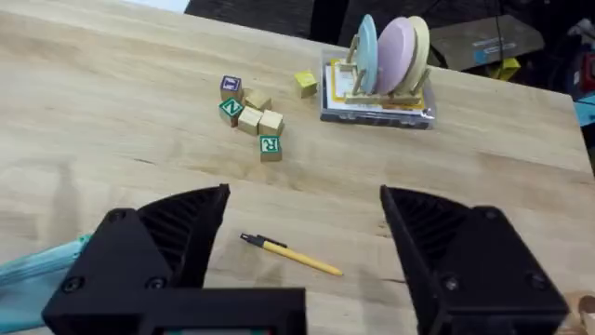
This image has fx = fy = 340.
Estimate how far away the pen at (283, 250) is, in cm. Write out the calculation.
True size ≈ 14.5 cm
Edge pixels: (241, 234), (341, 272)
Apparent size = sqrt((341 - 241)^2 + (272 - 234)^2) = 107 px
Distance = focal length * true size / apparent size = 340 * 14.5 / 107 = 46.1 cm
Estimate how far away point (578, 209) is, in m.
0.56
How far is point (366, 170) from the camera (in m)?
0.54
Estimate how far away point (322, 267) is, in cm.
45.7
